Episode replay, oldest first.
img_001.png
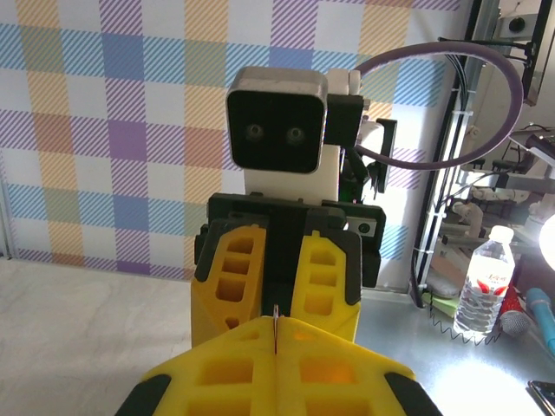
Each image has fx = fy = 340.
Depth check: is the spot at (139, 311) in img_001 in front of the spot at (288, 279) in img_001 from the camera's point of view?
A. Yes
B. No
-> B.
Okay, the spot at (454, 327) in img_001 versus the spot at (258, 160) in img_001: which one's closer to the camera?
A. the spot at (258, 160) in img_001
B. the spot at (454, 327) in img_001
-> A.
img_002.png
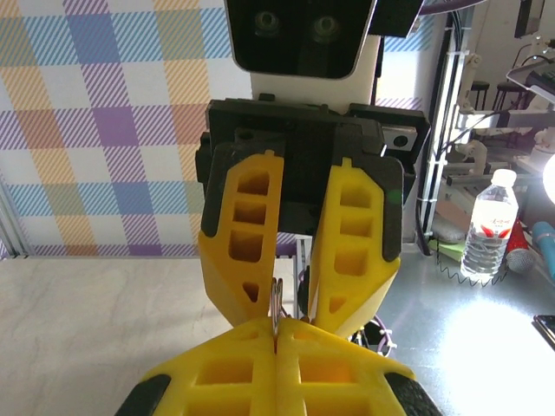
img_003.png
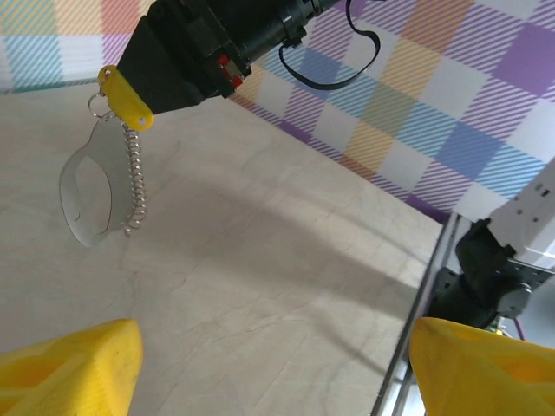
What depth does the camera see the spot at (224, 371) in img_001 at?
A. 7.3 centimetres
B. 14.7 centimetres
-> A.
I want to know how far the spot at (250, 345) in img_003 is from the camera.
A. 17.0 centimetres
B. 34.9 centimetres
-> B.
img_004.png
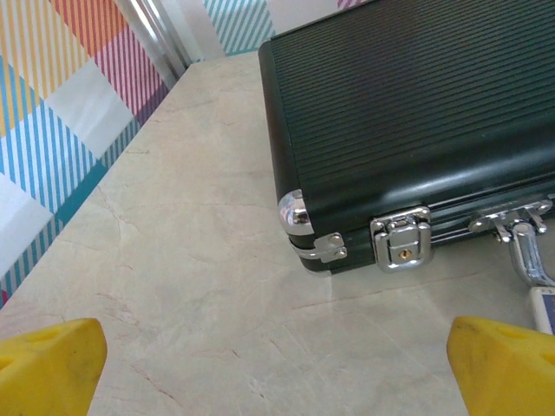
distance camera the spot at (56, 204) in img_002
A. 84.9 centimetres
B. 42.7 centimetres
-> A.
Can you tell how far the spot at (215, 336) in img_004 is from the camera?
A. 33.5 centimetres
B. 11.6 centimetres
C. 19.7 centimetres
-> C.
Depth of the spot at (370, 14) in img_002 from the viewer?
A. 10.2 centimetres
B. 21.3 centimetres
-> A.
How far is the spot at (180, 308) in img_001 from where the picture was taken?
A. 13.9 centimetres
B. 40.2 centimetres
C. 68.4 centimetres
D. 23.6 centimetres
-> C.
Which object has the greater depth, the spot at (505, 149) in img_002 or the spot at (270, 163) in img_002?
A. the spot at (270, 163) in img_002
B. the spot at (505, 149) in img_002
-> B.
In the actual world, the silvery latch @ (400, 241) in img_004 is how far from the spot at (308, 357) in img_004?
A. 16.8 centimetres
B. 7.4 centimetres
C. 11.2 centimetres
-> B.
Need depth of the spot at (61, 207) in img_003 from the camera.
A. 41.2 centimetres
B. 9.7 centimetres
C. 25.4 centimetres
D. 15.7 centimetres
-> A.
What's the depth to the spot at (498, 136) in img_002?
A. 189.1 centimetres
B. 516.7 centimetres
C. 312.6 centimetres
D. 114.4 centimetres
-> D.
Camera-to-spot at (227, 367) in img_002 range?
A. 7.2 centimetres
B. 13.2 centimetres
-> A.
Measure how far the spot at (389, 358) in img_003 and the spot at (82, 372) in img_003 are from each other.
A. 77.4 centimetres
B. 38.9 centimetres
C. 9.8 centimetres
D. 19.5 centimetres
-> B.
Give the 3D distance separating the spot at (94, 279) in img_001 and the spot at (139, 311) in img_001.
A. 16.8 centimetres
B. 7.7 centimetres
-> A.
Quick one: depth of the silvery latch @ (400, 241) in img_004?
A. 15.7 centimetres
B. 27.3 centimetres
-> A.
